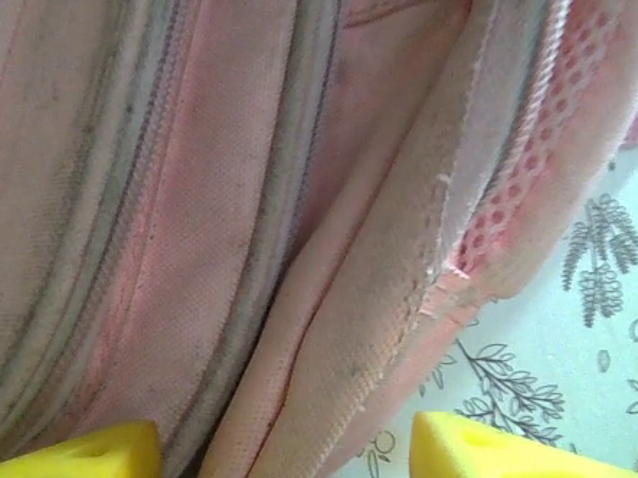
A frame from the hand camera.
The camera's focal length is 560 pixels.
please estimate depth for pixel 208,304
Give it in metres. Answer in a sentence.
The camera is separated from pixel 208,304 by 0.094 m.
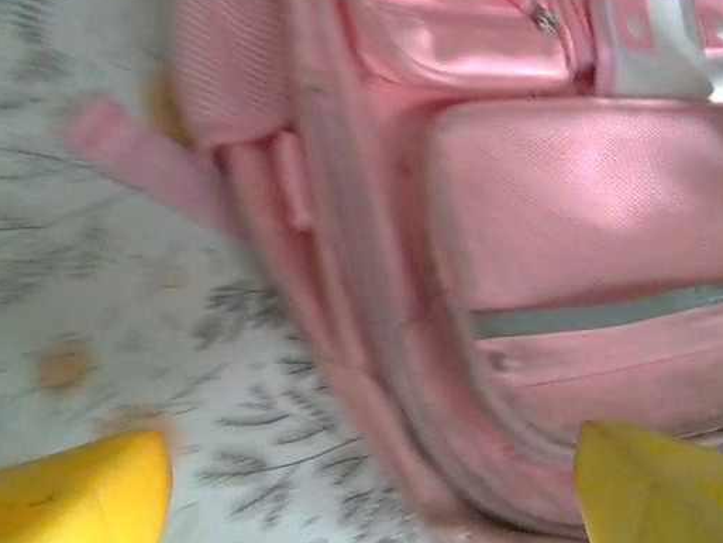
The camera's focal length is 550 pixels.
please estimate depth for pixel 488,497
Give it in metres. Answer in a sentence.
The camera is separated from pixel 488,497 by 0.193 m.
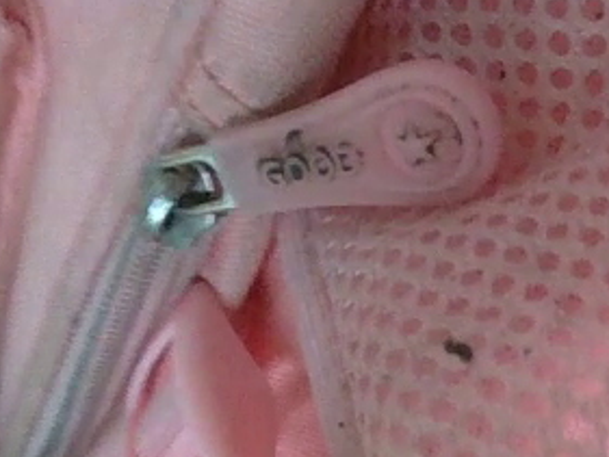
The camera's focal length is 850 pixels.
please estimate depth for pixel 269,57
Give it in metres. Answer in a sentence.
The camera is separated from pixel 269,57 by 0.090 m.
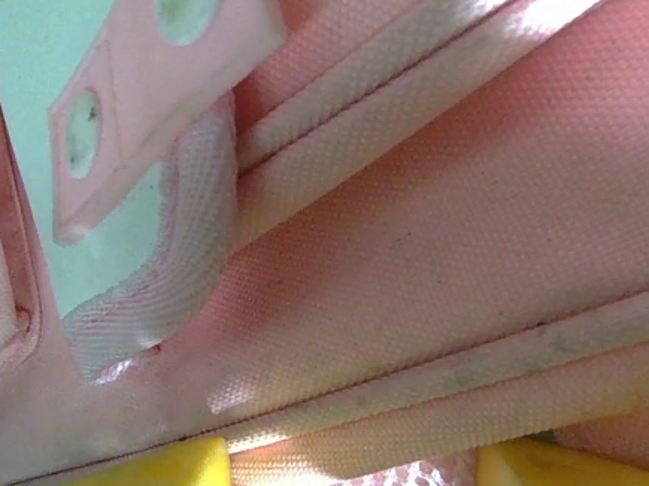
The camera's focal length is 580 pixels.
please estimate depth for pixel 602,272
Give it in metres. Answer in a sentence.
The camera is separated from pixel 602,272 by 0.064 m.
